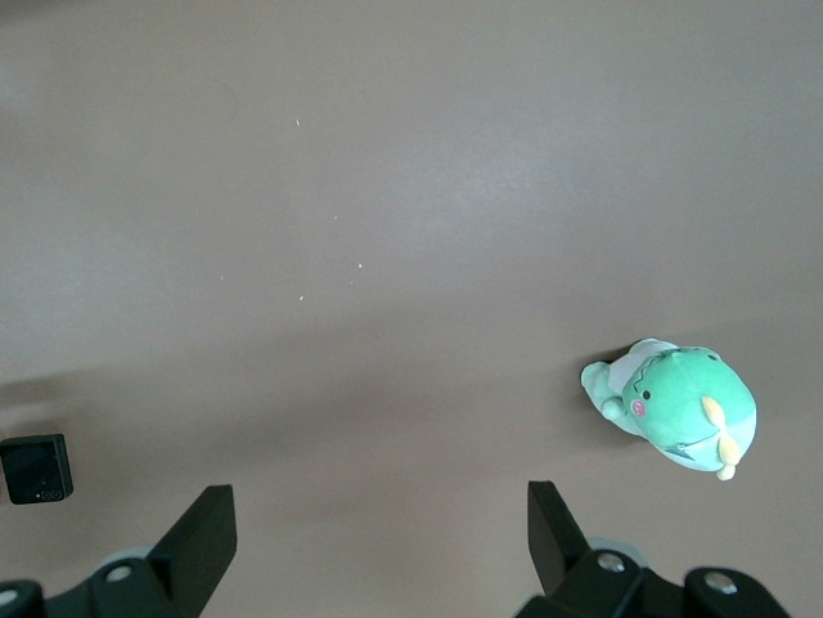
tool tip to the green plush toy at (678, 406) along axis: 25.4 cm
the green plush toy at (678, 406) lateral offset: right: 24.0 cm
